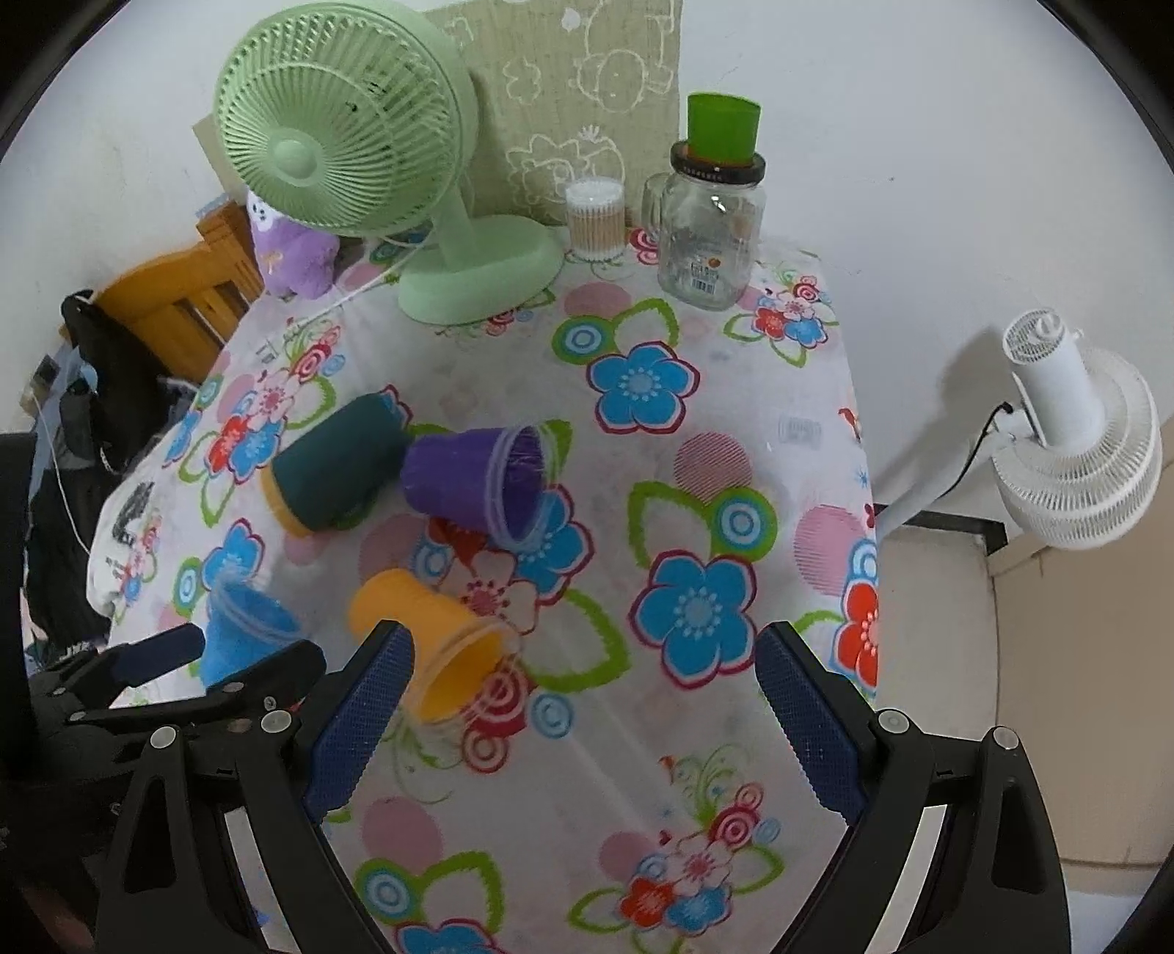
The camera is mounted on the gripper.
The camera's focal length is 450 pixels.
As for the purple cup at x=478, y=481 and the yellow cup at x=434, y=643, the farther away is the purple cup.
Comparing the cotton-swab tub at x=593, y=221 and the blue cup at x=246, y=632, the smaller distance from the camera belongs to the blue cup.
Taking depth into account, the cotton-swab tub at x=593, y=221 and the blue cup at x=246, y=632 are 43.7cm apart.
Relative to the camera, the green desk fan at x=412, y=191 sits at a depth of 23.8cm.
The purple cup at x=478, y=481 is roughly 6.0cm across.
